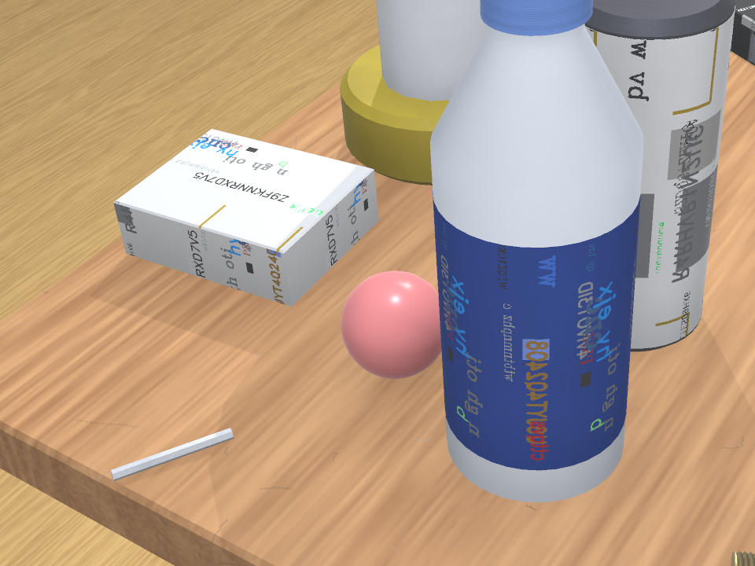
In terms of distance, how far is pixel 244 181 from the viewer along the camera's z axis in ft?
1.68

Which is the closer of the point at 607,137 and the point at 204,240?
the point at 607,137

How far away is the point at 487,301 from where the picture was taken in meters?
0.35

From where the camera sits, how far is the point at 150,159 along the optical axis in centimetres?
211.7

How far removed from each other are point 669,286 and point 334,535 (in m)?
0.15

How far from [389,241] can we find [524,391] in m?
0.17

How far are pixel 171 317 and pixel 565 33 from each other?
0.23 meters

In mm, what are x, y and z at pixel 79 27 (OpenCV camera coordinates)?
(-657, -563, 2611)

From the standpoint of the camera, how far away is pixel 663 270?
418mm

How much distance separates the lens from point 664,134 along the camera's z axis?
38.6cm

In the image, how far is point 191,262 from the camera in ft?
1.65

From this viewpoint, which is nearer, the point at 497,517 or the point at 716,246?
the point at 497,517

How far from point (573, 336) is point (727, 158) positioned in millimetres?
239

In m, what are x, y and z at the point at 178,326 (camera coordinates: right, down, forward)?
(-0.080, 0.018, 0.479)

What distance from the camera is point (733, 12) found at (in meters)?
0.38

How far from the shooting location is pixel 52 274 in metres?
1.85
